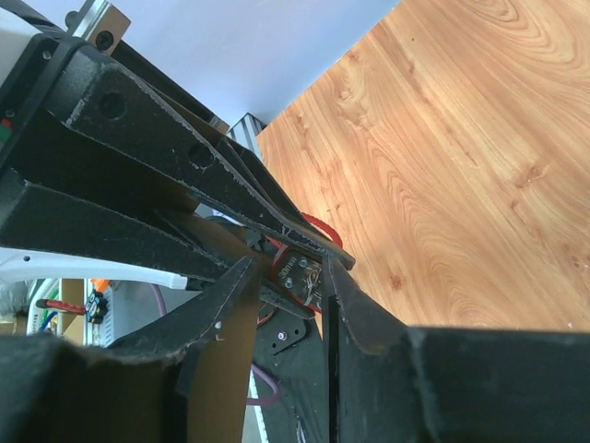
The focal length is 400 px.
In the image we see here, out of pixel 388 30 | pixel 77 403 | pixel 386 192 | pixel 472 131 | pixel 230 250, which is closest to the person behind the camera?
pixel 77 403

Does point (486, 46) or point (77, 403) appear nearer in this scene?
point (77, 403)

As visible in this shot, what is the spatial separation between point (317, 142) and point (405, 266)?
0.232 meters

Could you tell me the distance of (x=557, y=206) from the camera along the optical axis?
35.2cm

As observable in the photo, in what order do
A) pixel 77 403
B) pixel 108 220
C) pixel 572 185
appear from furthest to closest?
1. pixel 572 185
2. pixel 108 220
3. pixel 77 403

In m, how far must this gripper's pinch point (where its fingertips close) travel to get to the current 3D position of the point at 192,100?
0.084

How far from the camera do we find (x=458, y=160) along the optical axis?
426 mm

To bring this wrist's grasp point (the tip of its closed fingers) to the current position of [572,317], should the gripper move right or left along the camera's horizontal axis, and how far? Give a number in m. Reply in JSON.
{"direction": "right", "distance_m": 0.234}

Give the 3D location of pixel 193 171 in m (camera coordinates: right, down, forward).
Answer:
(-0.034, -0.017, 0.134)

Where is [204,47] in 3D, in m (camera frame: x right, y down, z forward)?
(-0.134, -0.257, 0.584)

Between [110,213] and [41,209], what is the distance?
0.019 m

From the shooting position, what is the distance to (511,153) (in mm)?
392

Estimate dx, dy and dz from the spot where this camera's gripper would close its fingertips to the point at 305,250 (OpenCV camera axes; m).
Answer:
(0.008, -0.006, 0.009)

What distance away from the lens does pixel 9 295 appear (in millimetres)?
2610

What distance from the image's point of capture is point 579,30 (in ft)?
1.250

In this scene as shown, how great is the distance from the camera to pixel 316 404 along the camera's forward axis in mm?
453

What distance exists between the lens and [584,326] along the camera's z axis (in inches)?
12.47

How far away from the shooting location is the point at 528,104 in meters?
0.394

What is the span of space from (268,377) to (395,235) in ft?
0.780

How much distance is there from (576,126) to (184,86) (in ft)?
1.739

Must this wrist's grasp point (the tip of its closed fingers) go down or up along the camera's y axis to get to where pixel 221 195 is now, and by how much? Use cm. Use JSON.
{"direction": "up", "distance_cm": 2.6}

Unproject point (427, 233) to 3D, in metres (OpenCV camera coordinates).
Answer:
(0.143, 0.012, 0.427)

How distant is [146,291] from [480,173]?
61.6 centimetres

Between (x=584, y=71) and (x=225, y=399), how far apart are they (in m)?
0.439

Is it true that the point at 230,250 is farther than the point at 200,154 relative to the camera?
Yes

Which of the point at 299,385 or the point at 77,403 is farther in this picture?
the point at 299,385

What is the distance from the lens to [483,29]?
449 millimetres
